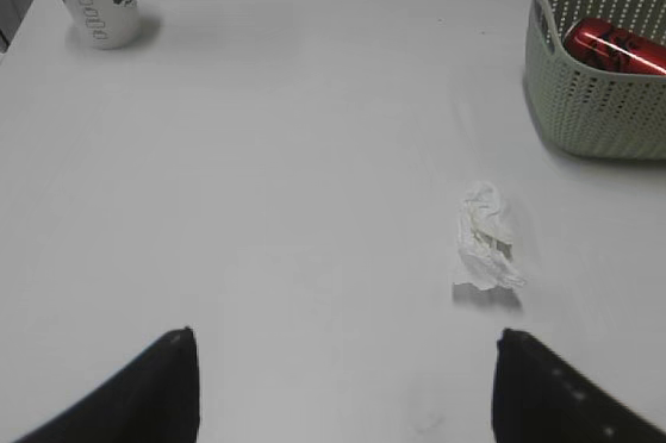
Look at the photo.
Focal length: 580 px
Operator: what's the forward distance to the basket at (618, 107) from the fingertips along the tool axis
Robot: 34.9 cm
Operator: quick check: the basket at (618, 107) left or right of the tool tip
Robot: Right
